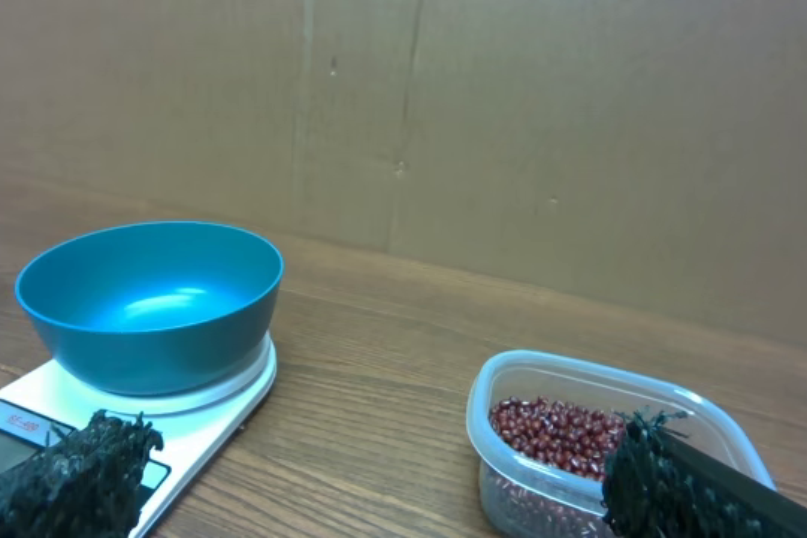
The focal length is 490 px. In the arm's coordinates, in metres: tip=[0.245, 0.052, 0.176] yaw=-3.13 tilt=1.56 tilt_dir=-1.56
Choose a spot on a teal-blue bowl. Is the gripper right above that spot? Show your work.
Teal-blue bowl: at (153, 304)
Where the gripper would land: below the image
Offset right in the image: about -0.173 m
Offset up in the image: about 0.272 m
Image right, in the arm's axes = (cos(yaw), sin(yaw)) = (cos(-3.13), sin(-3.13)) = (-1.000, -0.012)
Image up, in the arm's axes = (-sin(yaw), cos(yaw)) = (0.012, -1.000)
Move = offset right * image right + offset up * image up = -0.173 * (-1.000, -0.012) + 0.272 * (0.012, -1.000) = (0.176, -0.270) m
Goal = tip + move = (0.245, 0.052) + (0.176, -0.270) = (0.421, -0.218) m
Length of the move = sqrt(0.176^2 + (-0.270)^2) = 0.322 m
Lined up (within 0.02 m)? 0.322 >= 0.02, so no
